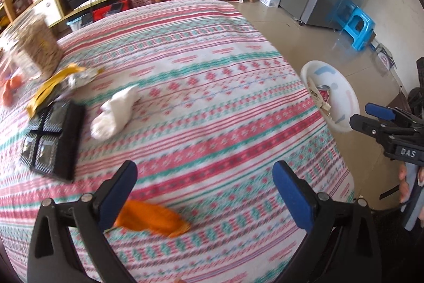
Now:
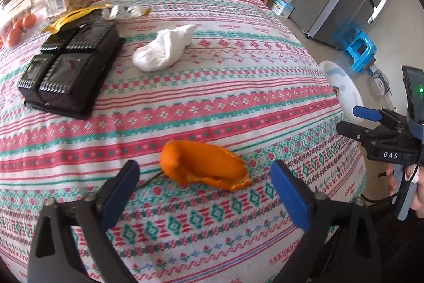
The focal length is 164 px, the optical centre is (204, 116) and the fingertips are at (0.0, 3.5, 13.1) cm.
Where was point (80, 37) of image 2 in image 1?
[49, 119]
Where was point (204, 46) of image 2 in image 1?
[153, 97]
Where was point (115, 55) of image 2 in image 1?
[81, 124]
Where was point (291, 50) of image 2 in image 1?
[259, 67]
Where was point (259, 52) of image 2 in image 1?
[214, 85]
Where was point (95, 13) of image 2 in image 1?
[58, 86]
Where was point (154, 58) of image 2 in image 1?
[104, 131]
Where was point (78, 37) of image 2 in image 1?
[49, 118]
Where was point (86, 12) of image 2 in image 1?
[49, 89]
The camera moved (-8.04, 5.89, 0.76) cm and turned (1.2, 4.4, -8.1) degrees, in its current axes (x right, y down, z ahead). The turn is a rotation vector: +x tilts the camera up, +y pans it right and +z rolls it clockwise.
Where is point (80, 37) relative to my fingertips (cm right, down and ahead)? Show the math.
Same point in image 1: (49, 119)
Lens distortion: too large to triangulate
Estimated depth ≈ 12.0 cm
Right of the camera ≈ -13.1 cm
Down from the camera ≈ -8.3 cm
From the fingertips = (right, down, depth) − fingertips = (-13.1, -8.3, 12.0) − (0.0, 3.5, 13.1) = (-13.1, -11.8, -1.1) cm
Would closing now pinch that exact spot? no
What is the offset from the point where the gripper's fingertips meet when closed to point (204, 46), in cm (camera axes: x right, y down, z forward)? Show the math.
Same point in image 1: (153, 97)
Lens distortion: small
Corrected for the turn = (153, 97) rotated by (-1.2, -4.4, 8.1) degrees = (142, 92)
Shift in x = 142 − 204 = -62 px
Pixels from centre = 142 − 204 = -62 px
Depth = (focal length × move right − pixels from centre × move ahead) / shift = (164 × (-8.04) − (-62) × 0.76) / (-62) = (-1318.56 − (-47.12)) / (-62) = -1271.44 / (-62) = 20.5 cm
Right of the camera ≈ 0.0 cm
Down from the camera ≈ -9.3 cm
From the fingertips = (right, down, depth) − fingertips = (0.0, -9.3, 20.5) − (0.0, 3.5, 13.1) = (0.0, -12.8, 7.4) cm
Would closing now pinch that exact spot? no
